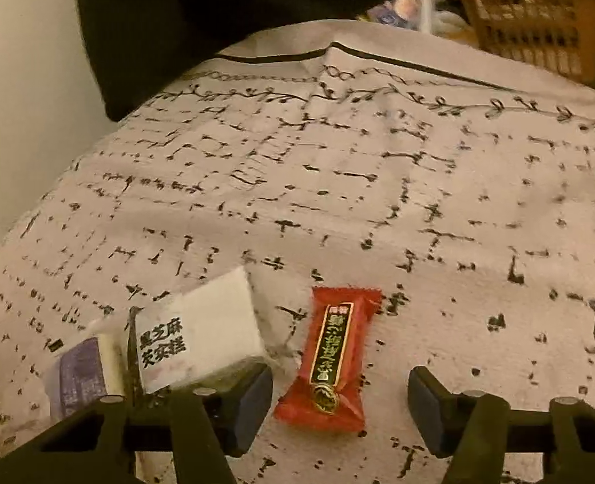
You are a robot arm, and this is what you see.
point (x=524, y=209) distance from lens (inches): 7.5
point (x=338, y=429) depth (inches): 6.0
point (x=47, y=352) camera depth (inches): 9.1
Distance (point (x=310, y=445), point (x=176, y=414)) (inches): 3.4
